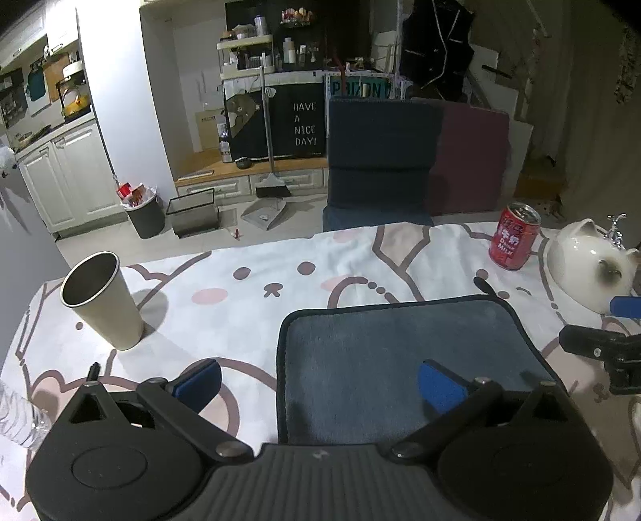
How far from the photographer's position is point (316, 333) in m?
0.320

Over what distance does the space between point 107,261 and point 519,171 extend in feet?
8.635

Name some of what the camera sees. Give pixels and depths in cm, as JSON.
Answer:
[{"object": "grey-blue towel", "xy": [400, 353], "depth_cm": 30.0}, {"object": "dark chair", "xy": [381, 160], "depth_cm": 93.0}, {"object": "beige metal cup", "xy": [100, 301], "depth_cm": 24.6}]

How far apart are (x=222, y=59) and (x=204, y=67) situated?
0.410 m

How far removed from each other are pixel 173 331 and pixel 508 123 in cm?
209.1

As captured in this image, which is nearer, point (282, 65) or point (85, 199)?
point (282, 65)

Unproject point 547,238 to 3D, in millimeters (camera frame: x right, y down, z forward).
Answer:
(438, -104, 447)

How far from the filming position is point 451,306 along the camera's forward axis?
343 millimetres

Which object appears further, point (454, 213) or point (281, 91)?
point (454, 213)

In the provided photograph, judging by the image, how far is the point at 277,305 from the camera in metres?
0.357

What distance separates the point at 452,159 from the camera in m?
1.513

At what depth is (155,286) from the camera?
15.13 inches

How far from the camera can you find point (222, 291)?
14.73 inches

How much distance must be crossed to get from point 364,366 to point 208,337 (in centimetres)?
17.8

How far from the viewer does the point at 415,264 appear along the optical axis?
0.401m

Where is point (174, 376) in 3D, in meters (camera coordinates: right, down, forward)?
(-0.159, 0.092, 0.291)

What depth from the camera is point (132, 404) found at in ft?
0.263

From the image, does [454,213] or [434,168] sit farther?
[454,213]
